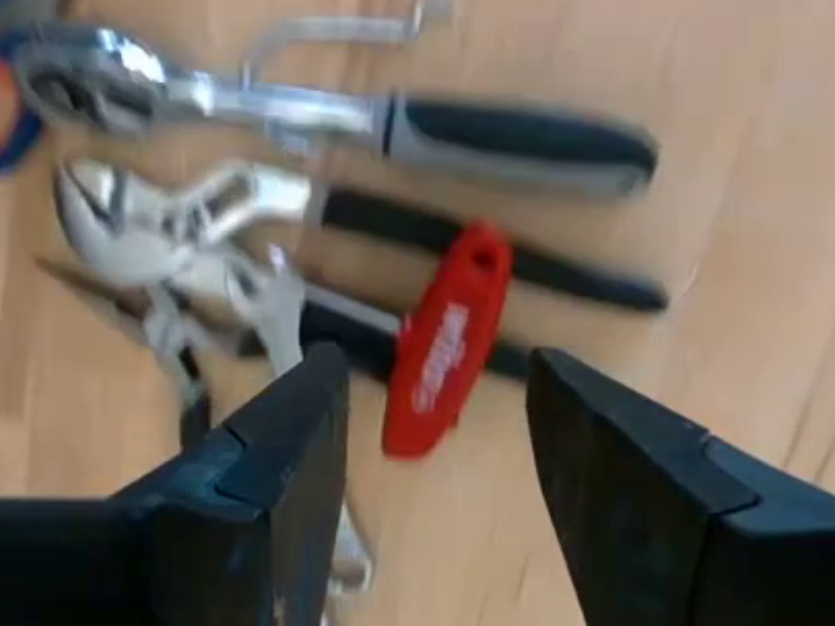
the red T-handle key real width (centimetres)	2.6
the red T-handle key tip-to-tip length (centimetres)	7.7
